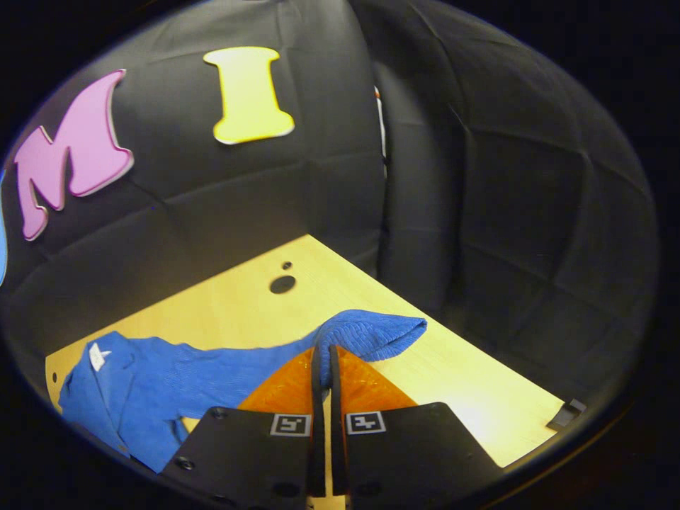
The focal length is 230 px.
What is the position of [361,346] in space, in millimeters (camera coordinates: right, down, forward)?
(18, 80, 164)

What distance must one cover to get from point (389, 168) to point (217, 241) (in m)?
0.509

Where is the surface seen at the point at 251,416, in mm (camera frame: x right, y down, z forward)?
(-31, 68, 58)

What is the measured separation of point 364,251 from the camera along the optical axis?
2.540 ft

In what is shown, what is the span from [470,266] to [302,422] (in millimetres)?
688

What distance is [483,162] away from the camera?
435 millimetres

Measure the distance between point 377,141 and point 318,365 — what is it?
0.626 metres

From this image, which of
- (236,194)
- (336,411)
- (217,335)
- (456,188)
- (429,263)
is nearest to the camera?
(336,411)

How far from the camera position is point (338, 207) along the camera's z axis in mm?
606

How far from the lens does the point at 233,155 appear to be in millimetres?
366

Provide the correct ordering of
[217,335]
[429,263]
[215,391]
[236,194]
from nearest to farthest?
[215,391] → [217,335] → [236,194] → [429,263]

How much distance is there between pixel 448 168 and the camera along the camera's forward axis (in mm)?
520

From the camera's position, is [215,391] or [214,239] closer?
[215,391]

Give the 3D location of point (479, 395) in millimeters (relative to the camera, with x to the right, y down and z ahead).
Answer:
(181, 194, 190)

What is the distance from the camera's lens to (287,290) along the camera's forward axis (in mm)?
419

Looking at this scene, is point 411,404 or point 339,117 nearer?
point 411,404

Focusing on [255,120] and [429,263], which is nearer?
[255,120]

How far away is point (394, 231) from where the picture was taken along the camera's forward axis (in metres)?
0.714

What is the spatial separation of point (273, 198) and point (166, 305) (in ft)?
1.251

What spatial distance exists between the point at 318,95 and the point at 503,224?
56.7cm

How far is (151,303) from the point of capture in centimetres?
40.0

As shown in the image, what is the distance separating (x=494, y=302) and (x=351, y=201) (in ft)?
1.892

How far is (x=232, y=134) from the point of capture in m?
0.339
